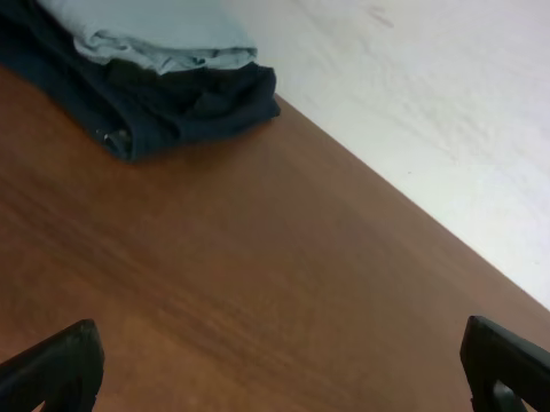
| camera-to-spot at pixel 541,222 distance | 55.1 cm. |
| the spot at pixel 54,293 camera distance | 20.6 cm. |
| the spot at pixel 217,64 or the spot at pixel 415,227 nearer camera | The spot at pixel 217,64. |
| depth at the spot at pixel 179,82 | 35.3 cm. |
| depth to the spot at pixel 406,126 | 53.9 cm. |
